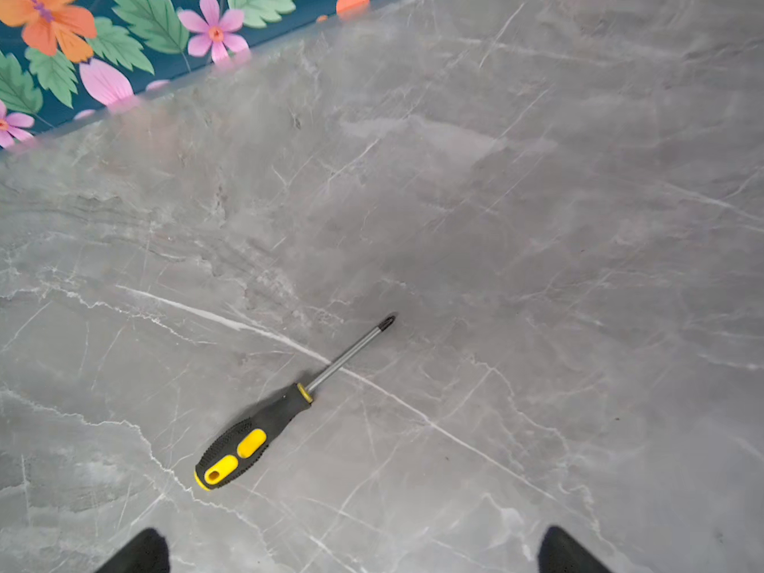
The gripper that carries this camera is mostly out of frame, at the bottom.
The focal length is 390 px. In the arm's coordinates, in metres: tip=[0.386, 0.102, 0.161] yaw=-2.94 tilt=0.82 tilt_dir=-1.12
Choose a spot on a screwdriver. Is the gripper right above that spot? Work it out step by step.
Screwdriver: pixel (237, 449)
Where the gripper would land: (398, 499)
Error right in the picture ≈ -0.094 m
Error up in the picture ≈ 0.026 m
Picture right, in the arm's axes = (cos(yaw), sin(yaw)) = (cos(-2.94), sin(-2.94)) = (-0.980, -0.200)
Picture up, in the arm's axes = (-sin(yaw), cos(yaw)) = (0.200, -0.980)
Move = error right × picture right + error up × picture up = -0.094 × (-0.980, -0.200) + 0.026 × (0.200, -0.980) = (0.097, -0.007) m
Goal = tip + move = (0.386, 0.102) + (0.097, -0.007) = (0.483, 0.095) m
Length of the move = √(0.097² + (-0.007)²) = 0.097 m
Lined up (within 0.02 m)? 0.097 ≥ 0.02, so no
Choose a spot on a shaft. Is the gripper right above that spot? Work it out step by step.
Shaft: pixel (371, 335)
Where the gripper would land: (398, 499)
Error right in the picture ≈ -0.013 m
Error up in the picture ≈ 0.093 m
Picture right, in the arm's axes = (cos(yaw), sin(yaw)) = (cos(-2.94), sin(-2.94)) = (-0.980, -0.200)
Picture up, in the arm's axes = (-sin(yaw), cos(yaw)) = (0.200, -0.980)
Move = error right × picture right + error up × picture up = -0.013 × (-0.980, -0.200) + 0.093 × (0.200, -0.980) = (0.031, -0.089) m
Goal = tip + move = (0.386, 0.102) + (0.031, -0.089) = (0.417, 0.013) m
Length of the move = √(0.031² + (-0.089)²) = 0.094 m
Lined up (within 0.02 m)? 0.094 ≥ 0.02, so no
